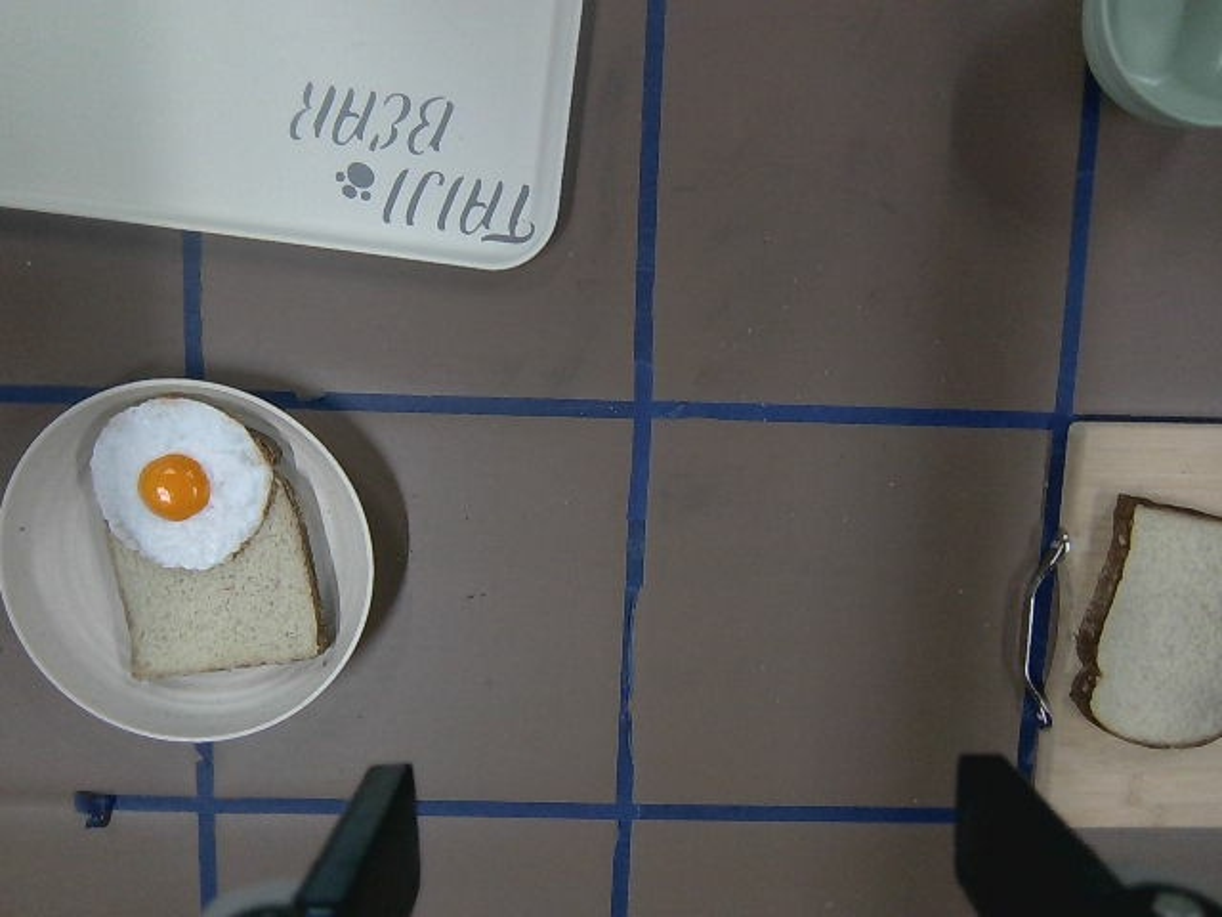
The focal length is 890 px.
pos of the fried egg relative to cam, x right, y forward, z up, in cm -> (-22.6, 46.2, -0.7)
